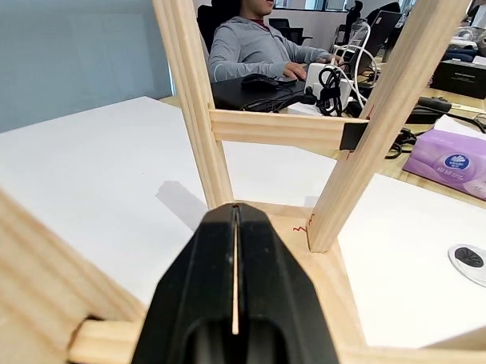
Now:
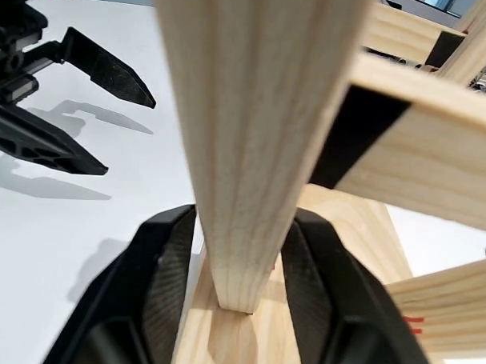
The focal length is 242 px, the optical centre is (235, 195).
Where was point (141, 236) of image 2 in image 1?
on the gripper
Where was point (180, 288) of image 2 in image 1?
on the gripper
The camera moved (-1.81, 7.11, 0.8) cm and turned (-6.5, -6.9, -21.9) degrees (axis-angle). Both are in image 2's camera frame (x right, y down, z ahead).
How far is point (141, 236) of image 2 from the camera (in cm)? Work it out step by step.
In image 1: it moves with the camera, so can't triangulate
Depth by eye ≈ 7.0 cm
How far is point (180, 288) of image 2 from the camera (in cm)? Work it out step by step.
In image 1: it moves with the camera, so can't triangulate
Depth by eye ≈ 8.1 cm
